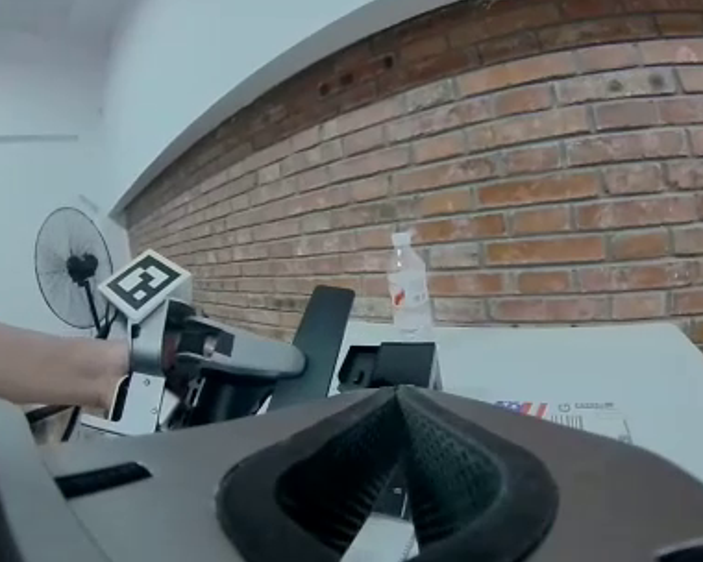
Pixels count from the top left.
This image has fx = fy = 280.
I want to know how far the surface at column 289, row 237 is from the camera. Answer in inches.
33.3
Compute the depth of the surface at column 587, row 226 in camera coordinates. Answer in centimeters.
38.8
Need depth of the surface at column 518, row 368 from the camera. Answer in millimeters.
391
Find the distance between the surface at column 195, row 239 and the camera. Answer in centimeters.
124.6
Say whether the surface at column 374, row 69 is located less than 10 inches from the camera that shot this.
no
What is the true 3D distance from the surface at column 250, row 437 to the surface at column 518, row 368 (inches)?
17.3
